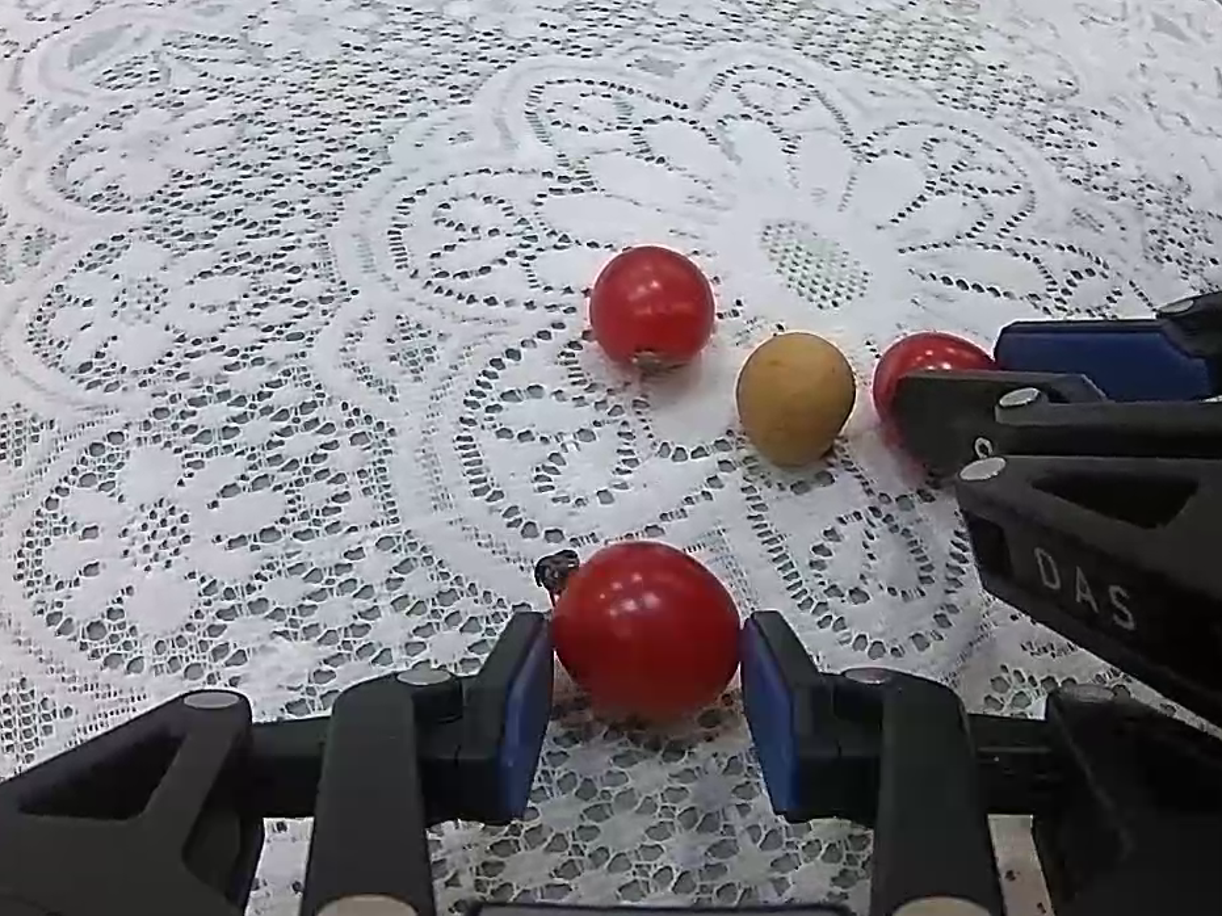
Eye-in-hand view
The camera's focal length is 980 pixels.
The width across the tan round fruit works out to 2.4 cm.
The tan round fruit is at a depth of 20.4 cm.
